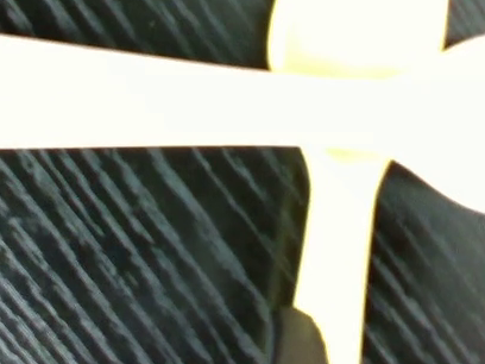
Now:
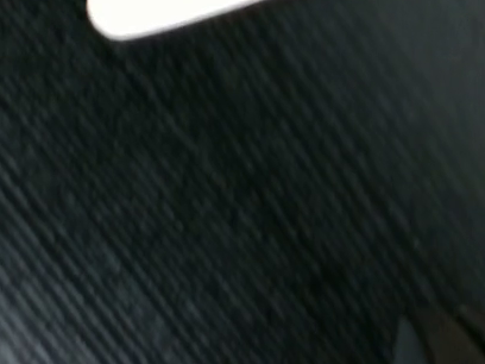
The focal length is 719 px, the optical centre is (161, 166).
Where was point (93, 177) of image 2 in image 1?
out of view
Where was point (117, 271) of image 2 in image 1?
out of view
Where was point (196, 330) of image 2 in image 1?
out of view
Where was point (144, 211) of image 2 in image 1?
out of view
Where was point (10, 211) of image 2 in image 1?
out of view
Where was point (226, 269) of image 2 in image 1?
out of view
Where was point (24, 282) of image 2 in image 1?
out of view
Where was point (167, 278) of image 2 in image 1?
out of view
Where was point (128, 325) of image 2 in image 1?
out of view
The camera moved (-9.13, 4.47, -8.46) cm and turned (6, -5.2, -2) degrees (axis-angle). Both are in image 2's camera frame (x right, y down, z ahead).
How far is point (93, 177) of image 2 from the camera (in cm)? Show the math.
In image 1: out of view, so can't triangulate
Depth ≈ 24.1 cm
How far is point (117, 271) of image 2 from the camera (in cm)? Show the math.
In image 1: out of view, so can't triangulate
Depth ≈ 24.2 cm
